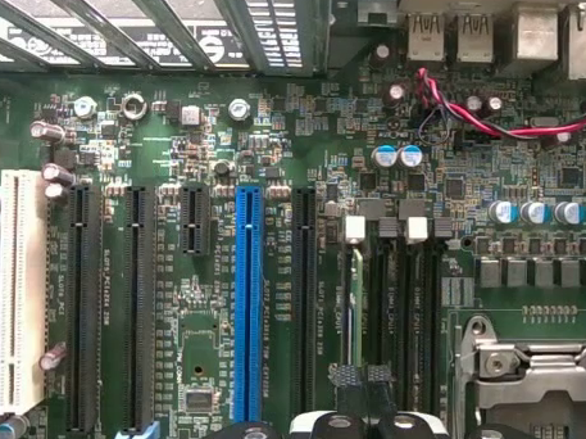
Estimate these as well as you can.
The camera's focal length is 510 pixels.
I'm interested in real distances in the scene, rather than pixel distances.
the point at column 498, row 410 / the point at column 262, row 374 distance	9.1 centimeters
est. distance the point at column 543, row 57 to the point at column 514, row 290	8.8 centimeters
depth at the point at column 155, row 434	19.7 centimeters
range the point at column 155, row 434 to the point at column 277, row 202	9.8 centimeters
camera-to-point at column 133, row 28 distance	14.8 centimeters
